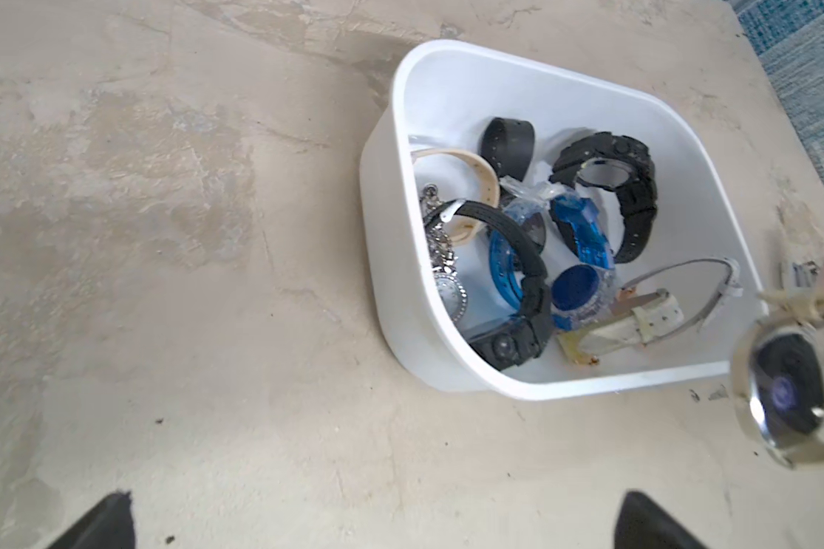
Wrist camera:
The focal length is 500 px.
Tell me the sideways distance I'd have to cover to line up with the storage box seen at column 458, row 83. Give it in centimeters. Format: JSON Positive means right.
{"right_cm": 4.4}
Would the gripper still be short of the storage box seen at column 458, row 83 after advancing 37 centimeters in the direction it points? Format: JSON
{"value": false}
